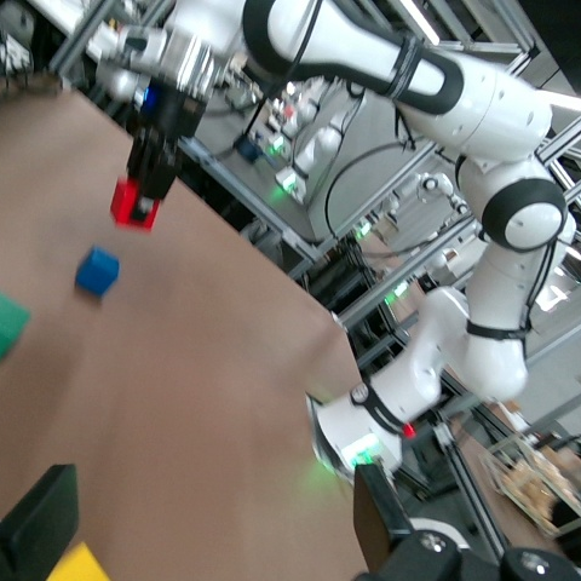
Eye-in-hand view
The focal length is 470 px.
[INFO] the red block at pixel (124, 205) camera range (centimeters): 61
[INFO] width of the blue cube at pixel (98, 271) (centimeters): 6
